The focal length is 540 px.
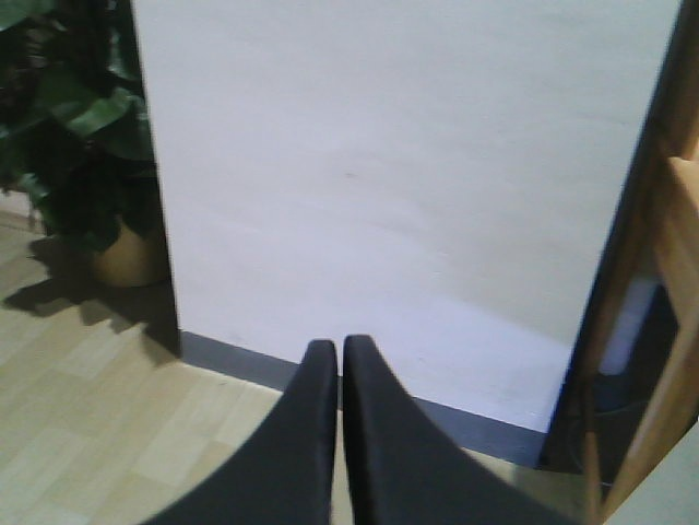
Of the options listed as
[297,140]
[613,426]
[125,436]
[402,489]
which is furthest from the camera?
[613,426]

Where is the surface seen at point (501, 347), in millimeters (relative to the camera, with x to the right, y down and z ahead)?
(332, 218, 1105)

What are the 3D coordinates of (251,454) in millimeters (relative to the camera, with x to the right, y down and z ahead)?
(-12, 31, 77)

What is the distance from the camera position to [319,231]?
1112mm

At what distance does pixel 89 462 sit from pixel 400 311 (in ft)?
2.46

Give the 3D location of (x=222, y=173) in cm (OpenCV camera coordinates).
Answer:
(-24.1, -13.8, 112.5)

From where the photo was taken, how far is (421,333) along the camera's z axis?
1.15 metres

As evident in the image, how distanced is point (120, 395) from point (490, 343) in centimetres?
90.2

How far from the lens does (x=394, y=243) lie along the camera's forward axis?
106.4 cm

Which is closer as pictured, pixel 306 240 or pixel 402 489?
pixel 402 489

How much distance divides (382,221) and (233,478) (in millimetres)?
983

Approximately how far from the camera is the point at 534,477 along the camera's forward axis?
4.011 ft

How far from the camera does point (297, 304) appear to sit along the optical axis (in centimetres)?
123.3

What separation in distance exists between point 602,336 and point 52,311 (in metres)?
1.50

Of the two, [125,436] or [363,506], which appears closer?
[363,506]

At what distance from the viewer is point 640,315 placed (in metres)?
1.20

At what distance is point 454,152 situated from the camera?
936mm

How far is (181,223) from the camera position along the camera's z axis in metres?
1.23

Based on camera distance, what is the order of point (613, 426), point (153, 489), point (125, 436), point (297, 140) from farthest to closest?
point (613, 426)
point (125, 436)
point (153, 489)
point (297, 140)

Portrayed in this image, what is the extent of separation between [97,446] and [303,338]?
51.2 cm

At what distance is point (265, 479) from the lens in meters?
0.07

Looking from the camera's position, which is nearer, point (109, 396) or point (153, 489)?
point (153, 489)

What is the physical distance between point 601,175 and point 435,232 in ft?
0.97
